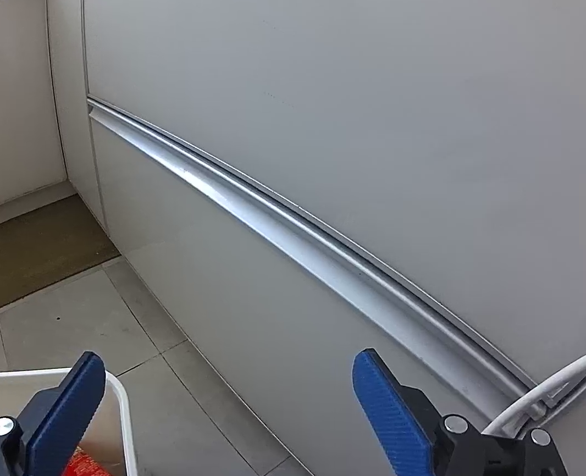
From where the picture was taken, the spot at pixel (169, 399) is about 19.4 inches away.
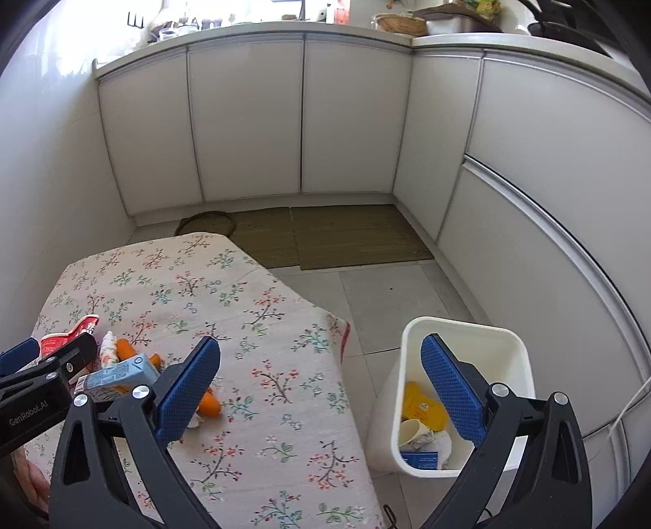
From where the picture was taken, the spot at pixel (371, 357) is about 22.2 inches away.
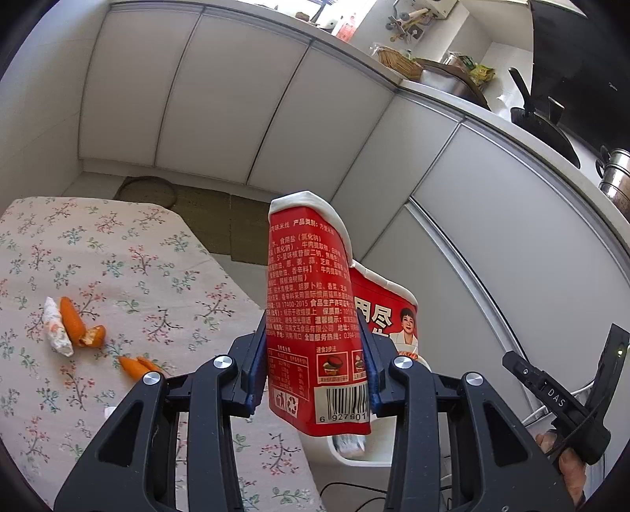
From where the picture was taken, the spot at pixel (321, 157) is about 36.9 inches away.
